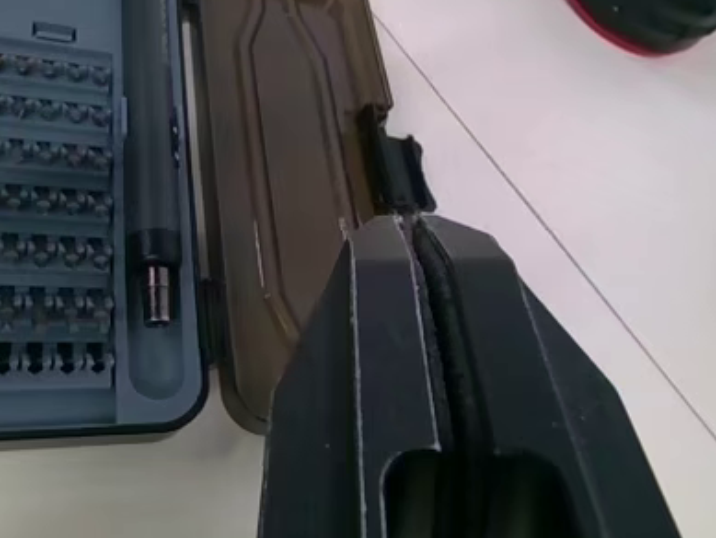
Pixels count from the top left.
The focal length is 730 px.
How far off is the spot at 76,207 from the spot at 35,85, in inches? Straight line: 1.8 inches.
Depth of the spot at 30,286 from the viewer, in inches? The camera is 7.8 inches from the spot at 30,286.
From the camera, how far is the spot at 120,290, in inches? Looks like 8.2 inches.
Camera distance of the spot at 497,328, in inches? It's about 2.7 inches away.
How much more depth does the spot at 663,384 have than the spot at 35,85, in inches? 4.3 inches behind.
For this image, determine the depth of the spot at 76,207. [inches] It's about 8.4 inches away.
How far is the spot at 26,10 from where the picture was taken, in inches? It's roughly 9.2 inches from the lens.
